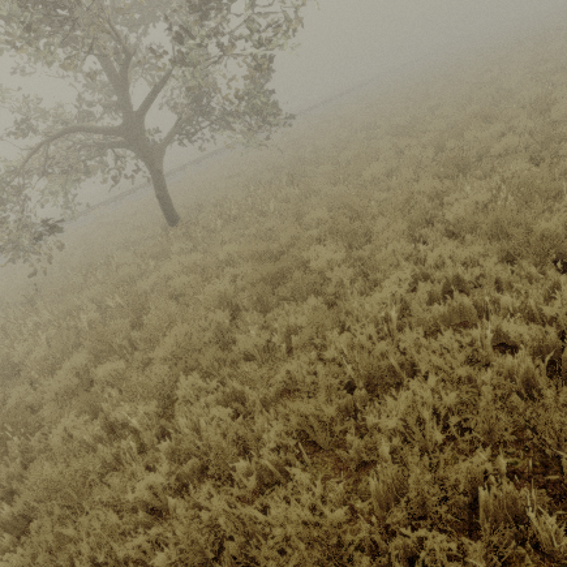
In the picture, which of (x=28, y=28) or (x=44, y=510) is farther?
(x=28, y=28)

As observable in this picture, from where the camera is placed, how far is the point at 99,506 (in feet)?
12.7

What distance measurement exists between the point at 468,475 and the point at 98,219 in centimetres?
2291

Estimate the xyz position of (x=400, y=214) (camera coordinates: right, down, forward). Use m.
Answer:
(2.05, -1.20, 7.33)

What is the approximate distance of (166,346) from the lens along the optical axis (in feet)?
18.9

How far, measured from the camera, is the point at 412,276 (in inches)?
237

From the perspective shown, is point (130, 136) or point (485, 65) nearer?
point (130, 136)

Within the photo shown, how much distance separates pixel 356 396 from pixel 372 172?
307 inches

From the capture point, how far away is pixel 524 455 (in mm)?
3249

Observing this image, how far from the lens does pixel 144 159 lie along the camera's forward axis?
12943 mm

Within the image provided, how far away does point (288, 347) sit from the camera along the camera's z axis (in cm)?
578

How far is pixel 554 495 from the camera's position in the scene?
291 cm

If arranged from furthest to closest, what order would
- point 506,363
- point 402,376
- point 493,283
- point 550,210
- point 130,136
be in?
point 130,136, point 550,210, point 493,283, point 402,376, point 506,363

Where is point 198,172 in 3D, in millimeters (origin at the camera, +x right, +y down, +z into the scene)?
(-5108, -6651, 25399)

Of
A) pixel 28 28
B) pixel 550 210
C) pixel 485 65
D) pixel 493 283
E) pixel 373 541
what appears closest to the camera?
pixel 373 541

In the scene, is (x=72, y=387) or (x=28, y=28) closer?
(x=72, y=387)

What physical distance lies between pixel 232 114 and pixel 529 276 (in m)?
12.2

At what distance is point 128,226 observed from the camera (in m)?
17.3

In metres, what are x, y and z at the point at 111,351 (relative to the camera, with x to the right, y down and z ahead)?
(-3.06, 1.22, 7.40)

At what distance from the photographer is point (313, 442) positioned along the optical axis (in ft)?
13.5

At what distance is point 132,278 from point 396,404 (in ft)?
27.5

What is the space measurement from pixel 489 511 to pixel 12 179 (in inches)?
525

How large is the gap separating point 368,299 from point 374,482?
2.80 m
